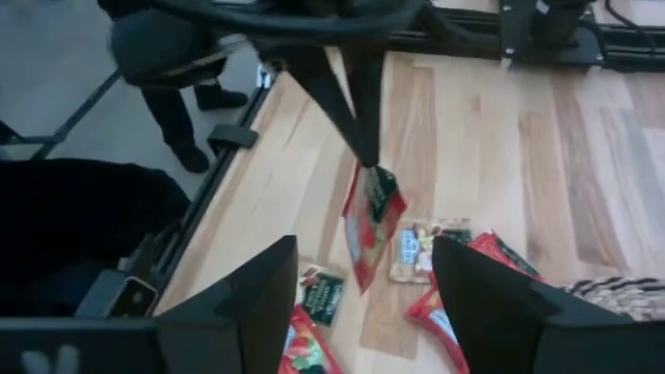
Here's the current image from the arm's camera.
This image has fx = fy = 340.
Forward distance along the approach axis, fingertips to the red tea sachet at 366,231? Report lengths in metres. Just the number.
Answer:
0.06
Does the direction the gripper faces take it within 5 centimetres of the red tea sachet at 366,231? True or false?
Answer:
true
